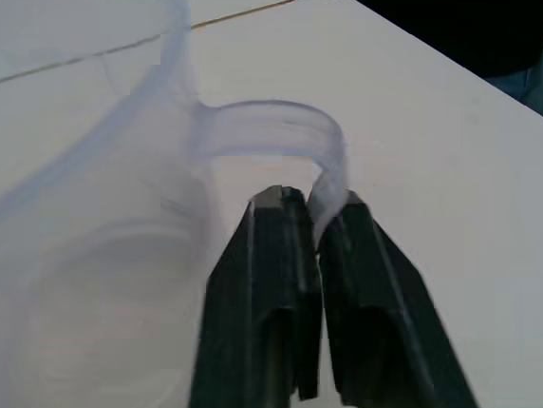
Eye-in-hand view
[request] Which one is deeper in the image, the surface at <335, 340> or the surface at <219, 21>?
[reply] The surface at <219, 21>
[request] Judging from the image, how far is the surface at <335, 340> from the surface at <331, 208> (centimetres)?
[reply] 2.4 cm
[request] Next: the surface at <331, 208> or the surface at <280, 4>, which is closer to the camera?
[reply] The surface at <331, 208>
